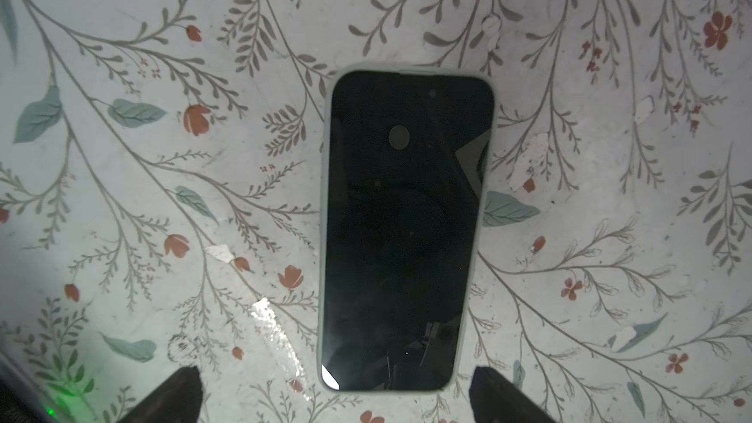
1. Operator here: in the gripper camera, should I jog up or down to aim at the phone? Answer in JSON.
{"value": "up"}
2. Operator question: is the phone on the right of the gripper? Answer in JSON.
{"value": true}
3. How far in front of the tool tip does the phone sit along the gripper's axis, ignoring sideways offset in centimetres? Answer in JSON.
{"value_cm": 6.3}
